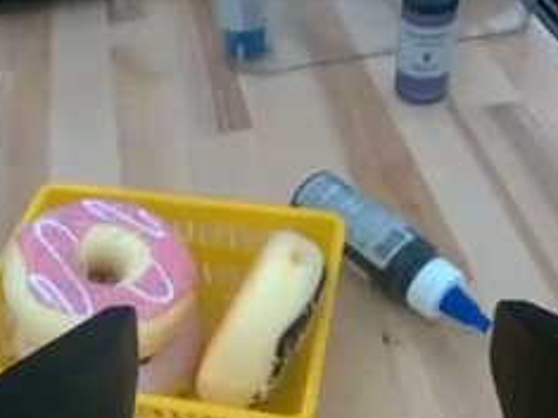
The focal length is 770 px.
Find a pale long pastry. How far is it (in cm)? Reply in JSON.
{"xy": [267, 319], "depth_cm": 29.8}
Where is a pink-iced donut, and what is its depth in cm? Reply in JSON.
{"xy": [103, 281], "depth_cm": 34.6}
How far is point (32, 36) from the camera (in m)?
0.608
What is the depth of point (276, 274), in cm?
30.6
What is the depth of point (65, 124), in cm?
52.2
